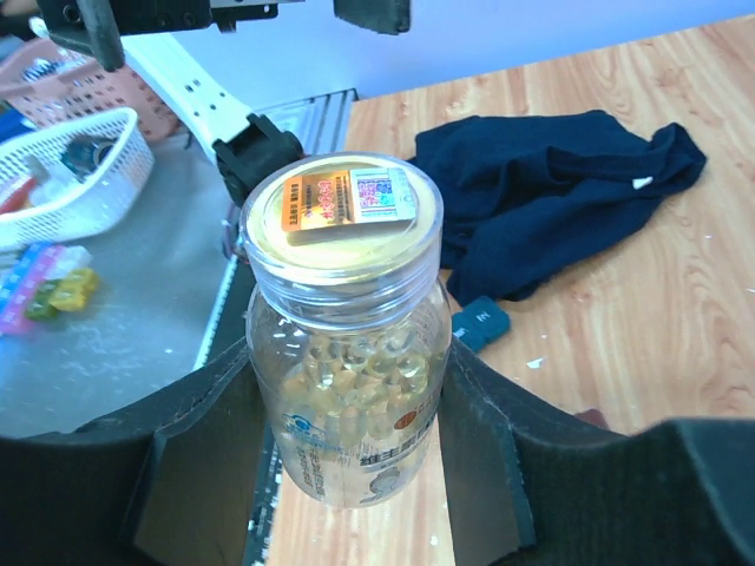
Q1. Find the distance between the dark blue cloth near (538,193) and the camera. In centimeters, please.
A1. 44.8 centimeters.

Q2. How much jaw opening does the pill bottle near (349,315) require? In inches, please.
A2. 1.9 inches.

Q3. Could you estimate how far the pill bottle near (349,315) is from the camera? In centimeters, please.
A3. 8.5 centimeters.

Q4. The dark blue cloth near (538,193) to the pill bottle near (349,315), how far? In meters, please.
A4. 0.409 meters.

